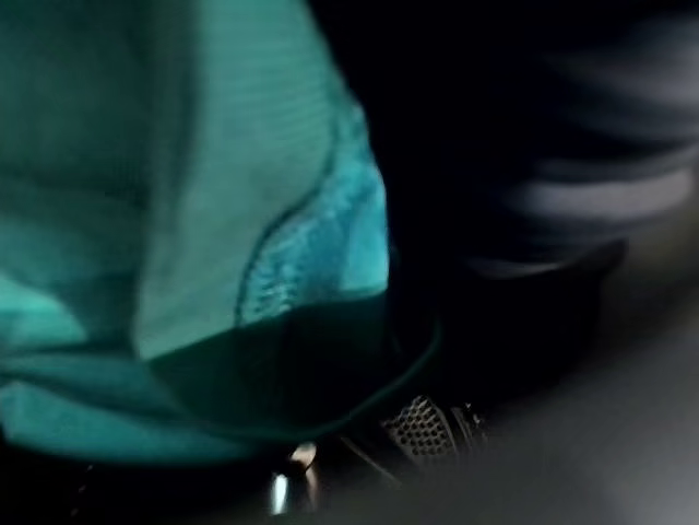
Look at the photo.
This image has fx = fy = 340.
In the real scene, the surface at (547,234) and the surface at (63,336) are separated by 10.7 centimetres, point to point.
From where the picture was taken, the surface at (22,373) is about 7.1 centimetres away.
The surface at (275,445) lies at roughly 7.9 centimetres from the camera.
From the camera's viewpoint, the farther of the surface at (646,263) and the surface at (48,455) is the surface at (646,263).
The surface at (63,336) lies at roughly 7.5 centimetres from the camera.
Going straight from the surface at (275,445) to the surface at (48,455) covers 4.5 centimetres.
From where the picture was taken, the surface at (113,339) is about 7.7 centimetres away.
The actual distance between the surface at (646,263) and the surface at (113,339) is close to 13.2 centimetres.
